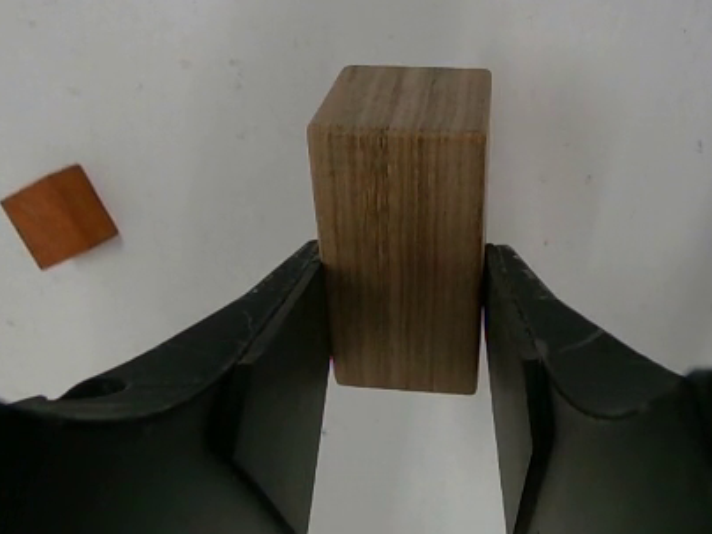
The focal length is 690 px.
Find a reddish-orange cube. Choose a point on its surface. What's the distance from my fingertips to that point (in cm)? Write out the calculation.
Where the fingertips would meet: pixel (406, 257), depth ≈ 14.9 cm
Reddish-orange cube: pixel (59, 215), depth ≈ 24.1 cm
Ahead = object depth - fingertip depth = 24.1 - 14.9 = 9.2 cm
Right of the fingertips ≈ -12.6 cm
Down from the fingertips ≈ -0.4 cm
Total distance = √(ahead² + right² + down²) = √(9.2² + (-12.6)² + (-0.4)²) = 15.6 cm
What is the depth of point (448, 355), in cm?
13.3
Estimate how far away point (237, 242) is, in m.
0.24
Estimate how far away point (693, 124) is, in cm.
17.5
